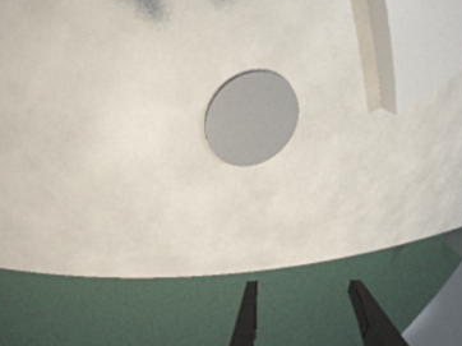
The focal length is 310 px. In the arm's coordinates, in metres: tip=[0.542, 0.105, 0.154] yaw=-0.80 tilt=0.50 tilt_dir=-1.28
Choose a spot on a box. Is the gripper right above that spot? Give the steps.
Box: at (417, 33)
Where the gripper would land: (192, 118)
Error right in the image ≈ 0.236 m
Error up in the image ≈ 0.077 m
Image right, in the arm's axes = (cos(yaw), sin(yaw)) = (cos(-0.80), sin(-0.80)) = (0.697, -0.717)
Image up, in the arm's axes = (-sin(yaw), cos(yaw)) = (0.717, 0.697)
Move = error right × image right + error up × image up = 0.236 × (0.697, -0.717) + 0.077 × (0.717, 0.697) = (0.220, -0.116) m
New position = tip + move = (0.542, 0.105) + (0.220, -0.116) = (0.762, -0.011) m
Distance to move = √(0.220² + (-0.116)²) = 0.249 m
Lined up (within 0.02 m)? 0.249 ≥ 0.02, so no
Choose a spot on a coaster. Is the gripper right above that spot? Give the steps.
Coaster: at (252, 118)
Where the gripper would land: (192, 118)
Error right in the image ≈ 0.054 m
Error up in the image ≈ -0.006 m
Image right, in the arm's axes = (cos(yaw), sin(yaw)) = (cos(-0.80), sin(-0.80)) = (0.697, -0.717)
Image up, in the arm's axes = (-sin(yaw), cos(yaw)) = (0.717, 0.697)
Move = error right × image right + error up × image up = 0.054 × (0.697, -0.717) + (-0.006) × (0.717, 0.697) = (0.033, -0.043) m
New position = tip + move = (0.542, 0.105) + (0.033, -0.043) = (0.575, 0.062) m
Distance to move = √(0.033² + (-0.043)²) = 0.054 m
Lined up (within 0.02 m)? 0.054 ≥ 0.02, so no
